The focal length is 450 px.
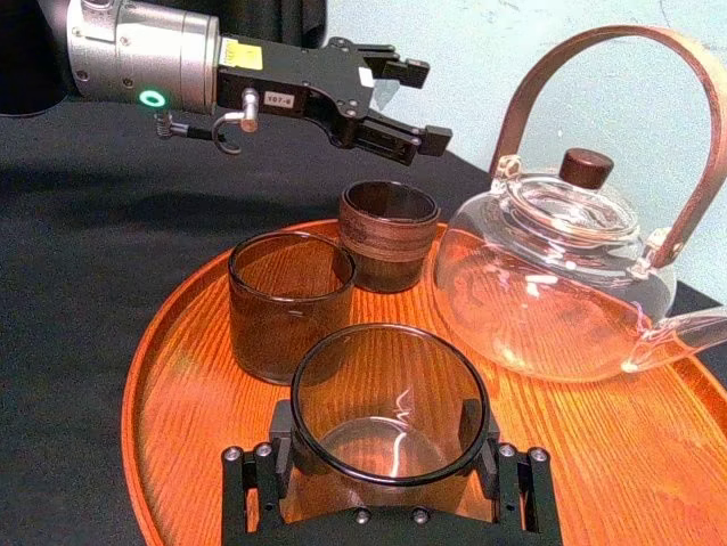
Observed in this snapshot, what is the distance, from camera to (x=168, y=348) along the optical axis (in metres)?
0.25

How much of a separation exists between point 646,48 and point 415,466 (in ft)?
1.40

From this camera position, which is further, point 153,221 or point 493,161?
point 153,221

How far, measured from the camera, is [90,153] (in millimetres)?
478

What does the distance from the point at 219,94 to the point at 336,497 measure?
0.24m

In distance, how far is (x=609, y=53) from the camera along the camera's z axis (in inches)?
16.91

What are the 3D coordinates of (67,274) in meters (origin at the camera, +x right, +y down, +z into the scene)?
(-0.200, 0.001, 0.303)

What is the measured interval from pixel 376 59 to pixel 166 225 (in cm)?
21.2

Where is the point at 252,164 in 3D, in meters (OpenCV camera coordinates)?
(-0.124, -0.121, 0.505)

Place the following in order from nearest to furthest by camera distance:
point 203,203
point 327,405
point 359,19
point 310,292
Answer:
1. point 327,405
2. point 310,292
3. point 203,203
4. point 359,19

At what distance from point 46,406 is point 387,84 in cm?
67.4

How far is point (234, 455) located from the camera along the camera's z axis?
0.495 ft

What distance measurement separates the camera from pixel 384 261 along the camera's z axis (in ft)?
1.00

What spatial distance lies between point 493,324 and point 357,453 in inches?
4.41

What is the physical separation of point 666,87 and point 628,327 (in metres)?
0.28

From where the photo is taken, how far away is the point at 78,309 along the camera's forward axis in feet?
0.90

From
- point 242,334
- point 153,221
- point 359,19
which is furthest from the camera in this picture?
point 359,19

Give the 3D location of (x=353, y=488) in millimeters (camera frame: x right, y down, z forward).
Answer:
(-3, 72, 147)

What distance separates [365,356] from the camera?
18.7 centimetres

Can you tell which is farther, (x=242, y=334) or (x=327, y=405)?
(x=242, y=334)

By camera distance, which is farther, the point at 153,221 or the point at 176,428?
the point at 153,221

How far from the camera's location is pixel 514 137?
290 millimetres

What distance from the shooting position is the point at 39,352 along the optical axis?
0.24m
